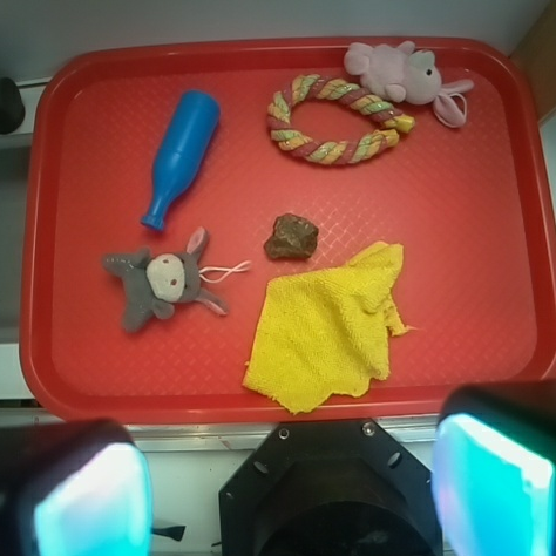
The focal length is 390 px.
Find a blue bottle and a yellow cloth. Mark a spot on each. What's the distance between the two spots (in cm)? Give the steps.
Blue bottle: pixel (181, 157), depth ≈ 26.5 cm
Yellow cloth: pixel (326, 326), depth ≈ 26.7 cm
Difference across the image ≈ 15.4 cm
Depth difference = 26.7 - 26.5 = 0.2 cm
Distance = √(difference across the image² + depth difference²) = √(15.4² + 0.2²) = 15.4 cm
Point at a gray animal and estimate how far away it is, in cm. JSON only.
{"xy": [164, 283], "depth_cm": 24.9}
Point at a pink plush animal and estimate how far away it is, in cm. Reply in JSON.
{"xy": [397, 72], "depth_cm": 28.5}
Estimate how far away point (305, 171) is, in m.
0.292
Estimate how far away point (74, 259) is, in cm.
28.6
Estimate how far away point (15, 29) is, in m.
0.269
